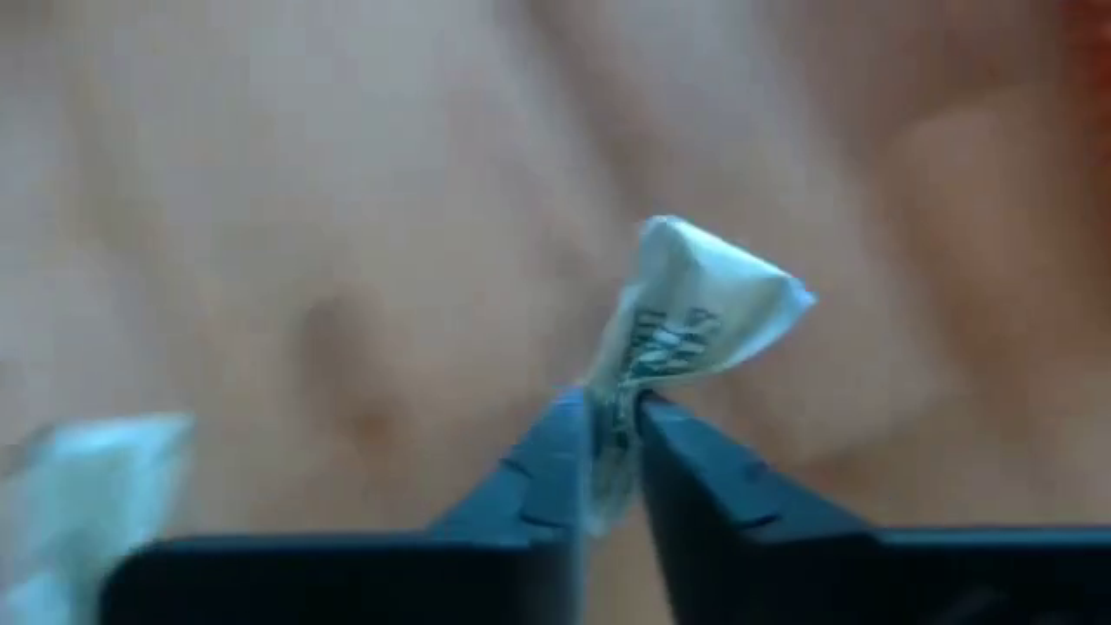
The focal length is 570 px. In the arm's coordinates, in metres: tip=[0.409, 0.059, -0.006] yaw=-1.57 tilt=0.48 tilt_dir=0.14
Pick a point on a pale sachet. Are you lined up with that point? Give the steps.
Pale sachet: pixel (712, 302)
Spot straight below the gripper: (616, 411)
Gap right in the image ≈ 0.017 m
Gap up in the image ≈ 0.020 m
Image right, in the arm's axes = (cos(yaw), sin(yaw)) = (cos(-1.57), sin(-1.57)) = (0.001, -1.000)
Image up, in the arm's axes = (-sin(yaw), cos(yaw)) = (1.000, 0.001)
Move = gap right * image right + gap up * image up = 0.017 * (0.001, -1.000) + 0.020 * (1.000, 0.001) = (0.020, -0.017) m
New position = tip + move = (0.409, 0.059) + (0.020, -0.017) = (0.429, 0.042) m
Distance to move = sqrt(0.020^2 + (-0.017)^2) = 0.026 m
Lined up (within 0.02 m)? 0.026 >= 0.02, so no
